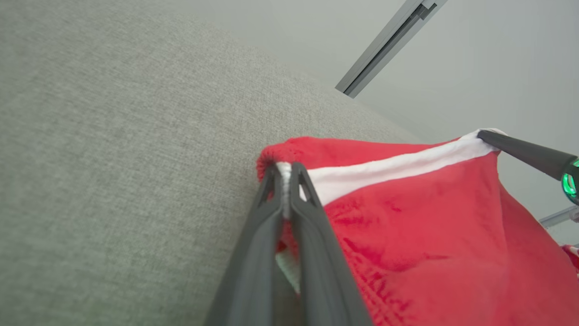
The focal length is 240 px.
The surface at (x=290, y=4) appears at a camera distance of 0.478 m.
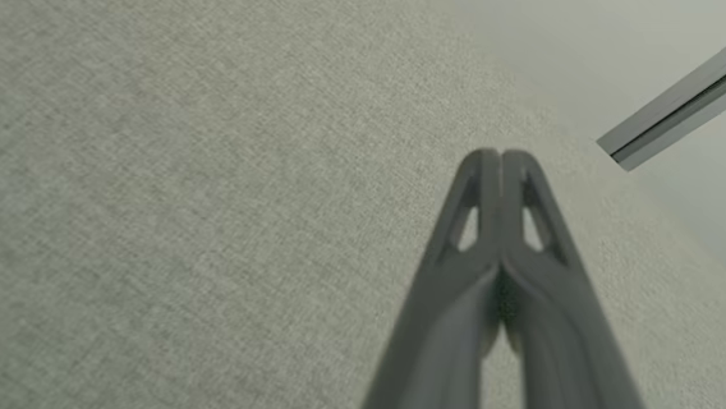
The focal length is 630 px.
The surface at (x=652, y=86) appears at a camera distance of 0.679 m.
